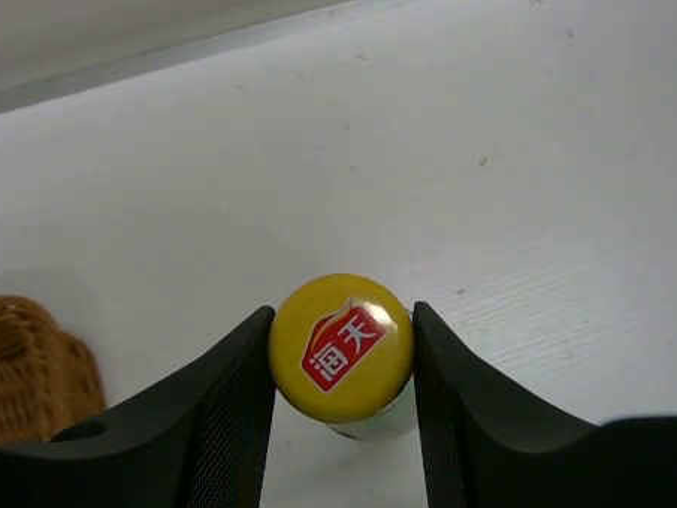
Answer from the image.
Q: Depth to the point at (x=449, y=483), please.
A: Approximately 8.0cm.
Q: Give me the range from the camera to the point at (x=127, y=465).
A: That's 5.7cm.
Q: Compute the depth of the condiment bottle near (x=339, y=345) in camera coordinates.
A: The condiment bottle near (x=339, y=345) sits about 12.5cm away.
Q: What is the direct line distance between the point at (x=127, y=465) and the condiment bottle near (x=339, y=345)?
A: Approximately 7.1cm.
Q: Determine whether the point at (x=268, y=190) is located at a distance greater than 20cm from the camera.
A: Yes
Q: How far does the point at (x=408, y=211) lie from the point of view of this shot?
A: I'd estimate 38.4cm.
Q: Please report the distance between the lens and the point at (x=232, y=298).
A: It's about 37.8cm away.
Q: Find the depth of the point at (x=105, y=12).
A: The depth is 41.3cm.
